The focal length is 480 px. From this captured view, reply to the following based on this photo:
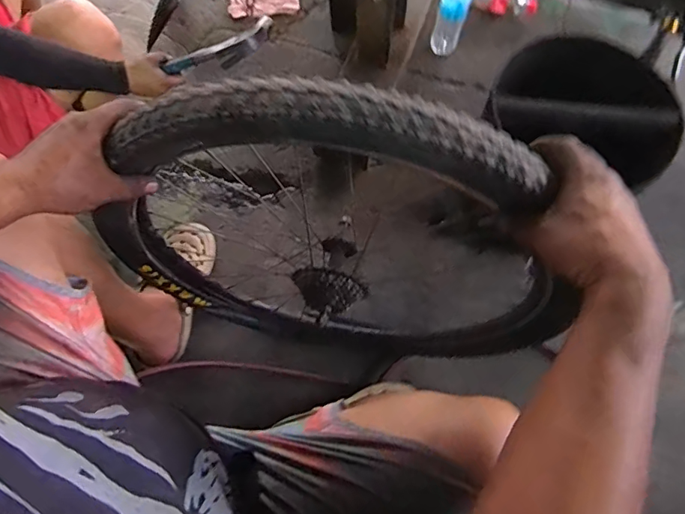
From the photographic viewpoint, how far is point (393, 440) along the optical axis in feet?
1.493

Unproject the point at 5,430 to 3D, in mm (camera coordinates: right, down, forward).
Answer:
(-228, 118, 324)

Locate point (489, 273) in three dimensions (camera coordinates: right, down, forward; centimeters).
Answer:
(29.2, 3.2, 95.2)

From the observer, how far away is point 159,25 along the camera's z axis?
120.5 cm

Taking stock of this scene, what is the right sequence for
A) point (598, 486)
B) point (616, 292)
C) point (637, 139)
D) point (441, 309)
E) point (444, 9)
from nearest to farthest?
point (598, 486), point (616, 292), point (637, 139), point (441, 309), point (444, 9)

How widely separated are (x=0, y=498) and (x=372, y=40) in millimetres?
1061

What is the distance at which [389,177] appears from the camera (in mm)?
1043

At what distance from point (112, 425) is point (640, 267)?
16.35 inches

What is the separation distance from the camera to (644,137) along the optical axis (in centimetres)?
72.0

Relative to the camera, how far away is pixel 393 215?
101.2 centimetres

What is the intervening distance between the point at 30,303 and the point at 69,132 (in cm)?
19.2

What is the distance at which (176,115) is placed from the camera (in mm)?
406

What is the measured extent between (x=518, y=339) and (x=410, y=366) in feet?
0.787

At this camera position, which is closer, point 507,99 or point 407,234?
point 507,99

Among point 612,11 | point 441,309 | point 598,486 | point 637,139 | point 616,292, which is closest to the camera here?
point 598,486

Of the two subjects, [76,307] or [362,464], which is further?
[76,307]

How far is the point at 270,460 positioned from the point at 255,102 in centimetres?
34.5

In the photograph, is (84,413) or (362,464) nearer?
(84,413)

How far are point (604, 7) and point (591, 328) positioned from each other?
1121 mm

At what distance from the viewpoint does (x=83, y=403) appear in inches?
15.39

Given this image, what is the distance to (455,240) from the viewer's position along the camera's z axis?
991 millimetres

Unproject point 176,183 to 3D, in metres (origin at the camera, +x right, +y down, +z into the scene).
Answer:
(-0.363, -0.162, 1.048)

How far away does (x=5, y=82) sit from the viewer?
0.873m
